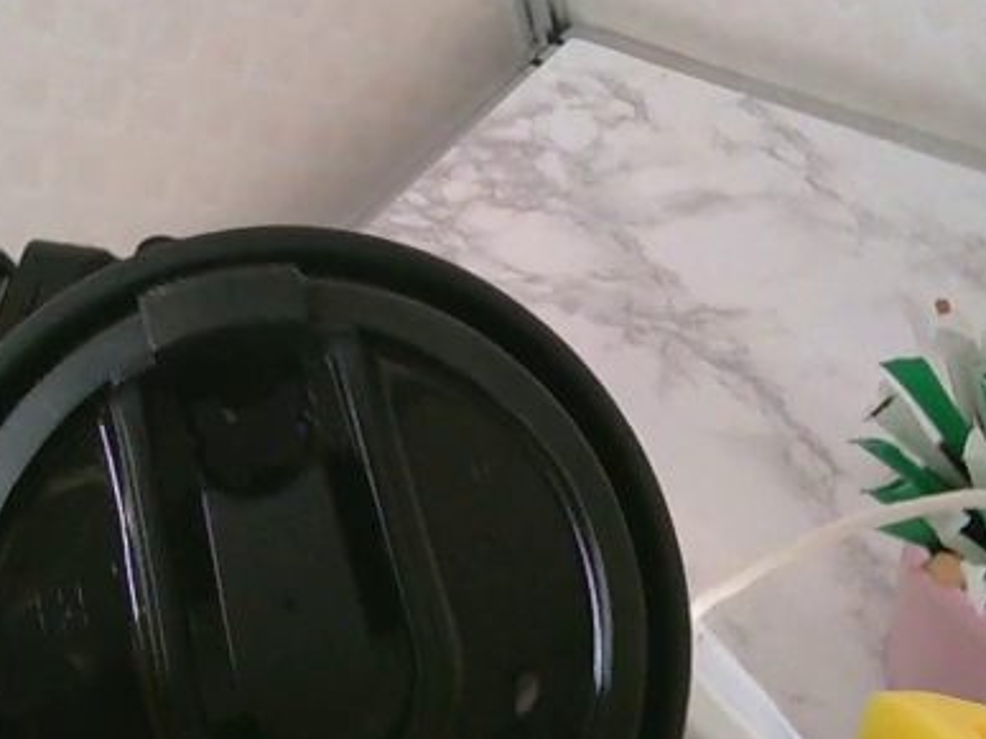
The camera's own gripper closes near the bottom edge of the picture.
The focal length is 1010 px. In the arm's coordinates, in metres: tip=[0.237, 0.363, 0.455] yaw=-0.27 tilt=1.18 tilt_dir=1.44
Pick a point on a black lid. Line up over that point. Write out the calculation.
Black lid: at (301, 623)
Spot straight below the gripper: (394, 733)
Gap right in the image: about -0.007 m
Gap up in the image: about 0.009 m
Image right, in the arm's axes = (cos(yaw), sin(yaw)) = (cos(-0.27), sin(-0.27)) = (0.964, -0.267)
Image up, in the arm's axes = (-sin(yaw), cos(yaw)) = (0.267, 0.964)
Move = gap right * image right + gap up * image up = -0.007 * (0.964, -0.267) + 0.009 * (0.267, 0.964) = (-0.004, 0.011) m
Target = tip + move = (0.237, 0.363) + (-0.004, 0.011) = (0.233, 0.374) m
Distance to move = sqrt((-0.004)^2 + 0.011^2) = 0.012 m
Lined up to begin with (within 0.02 m)? 0.012 < 0.02, so yes
